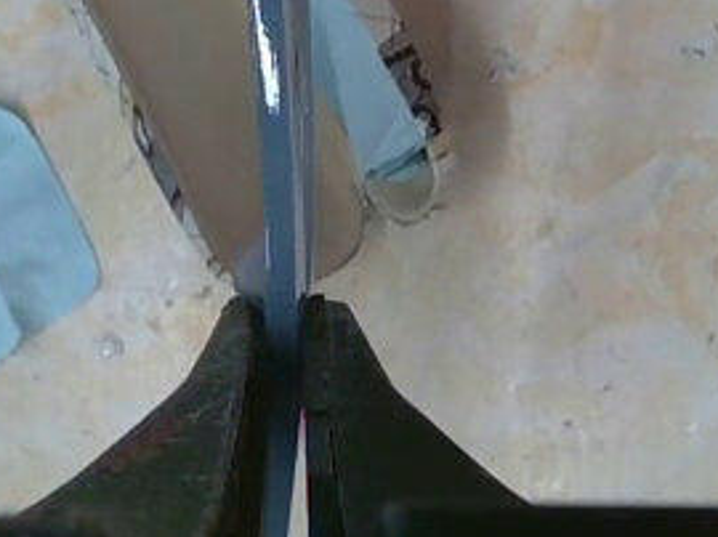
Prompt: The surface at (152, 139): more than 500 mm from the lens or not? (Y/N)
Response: N

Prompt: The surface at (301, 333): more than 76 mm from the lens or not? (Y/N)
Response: Y

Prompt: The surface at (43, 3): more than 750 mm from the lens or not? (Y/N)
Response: N

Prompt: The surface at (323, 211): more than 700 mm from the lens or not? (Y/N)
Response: N

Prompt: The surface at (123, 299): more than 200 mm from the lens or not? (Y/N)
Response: Y

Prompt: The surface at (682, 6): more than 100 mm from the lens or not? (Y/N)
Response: Y

